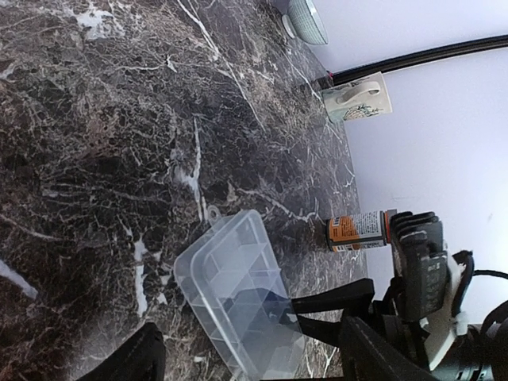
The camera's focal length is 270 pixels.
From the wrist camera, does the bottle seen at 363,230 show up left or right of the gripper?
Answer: right
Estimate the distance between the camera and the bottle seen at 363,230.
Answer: 35.9 cm
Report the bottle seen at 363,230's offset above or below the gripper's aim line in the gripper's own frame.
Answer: down 10.9 cm
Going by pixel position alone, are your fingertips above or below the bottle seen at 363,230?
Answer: below
